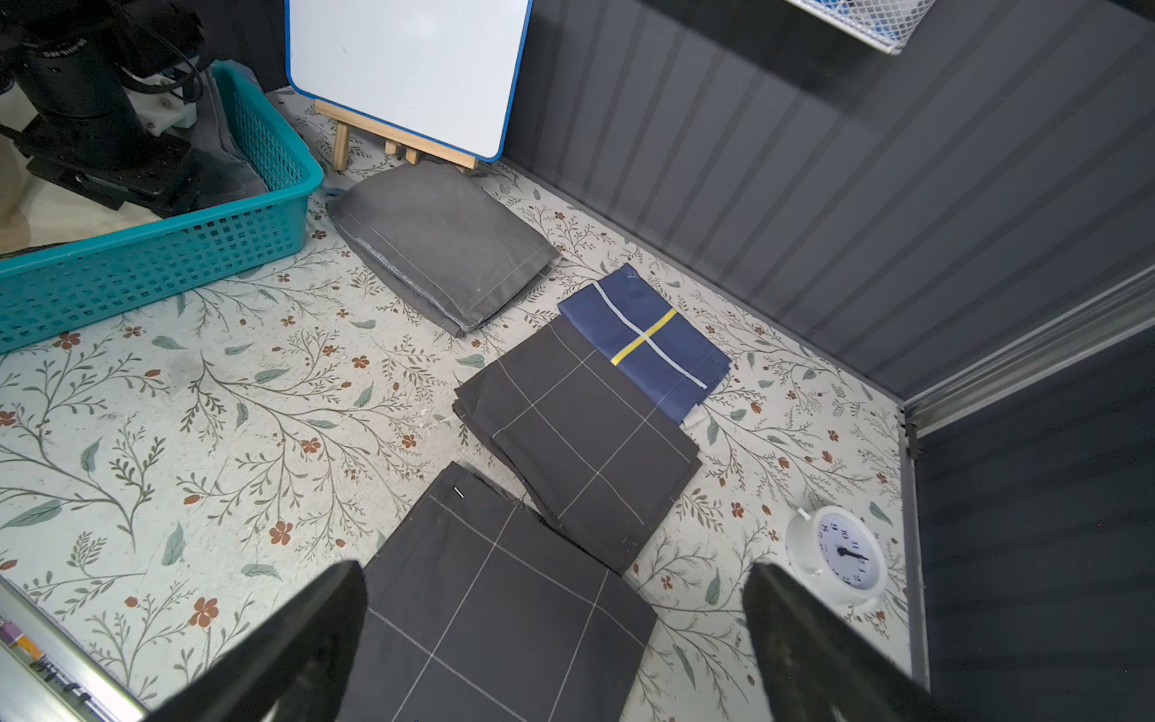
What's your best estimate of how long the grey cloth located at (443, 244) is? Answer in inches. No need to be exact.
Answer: 10
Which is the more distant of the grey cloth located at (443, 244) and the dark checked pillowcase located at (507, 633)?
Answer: grey cloth
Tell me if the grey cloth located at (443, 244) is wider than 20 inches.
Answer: no
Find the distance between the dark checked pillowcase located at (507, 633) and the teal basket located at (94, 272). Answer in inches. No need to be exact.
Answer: 18
